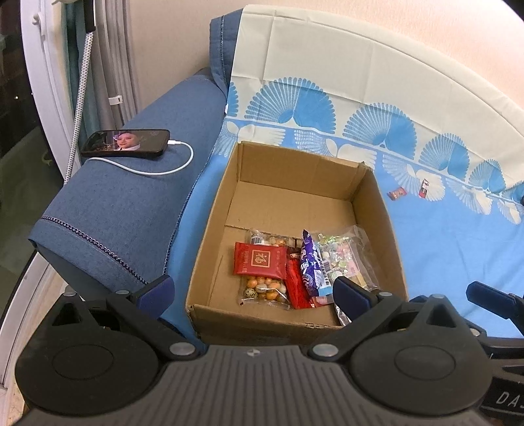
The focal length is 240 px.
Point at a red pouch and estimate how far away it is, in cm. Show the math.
Position in the image: (253, 259)
Opposite edges: (234, 258), (285, 263)
Apparent size = √((285 − 234)² + (263 − 258)²) = 51 px
Physical size ≈ 7.9 cm
Distance = focal length × physical size ÷ apparent size = 240 × 7.9 ÷ 51 = 37.2 cm
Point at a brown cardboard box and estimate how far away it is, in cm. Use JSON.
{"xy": [275, 190], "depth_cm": 52.8}
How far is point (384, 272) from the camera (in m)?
0.34
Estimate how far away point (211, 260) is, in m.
0.35
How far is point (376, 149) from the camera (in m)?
0.68
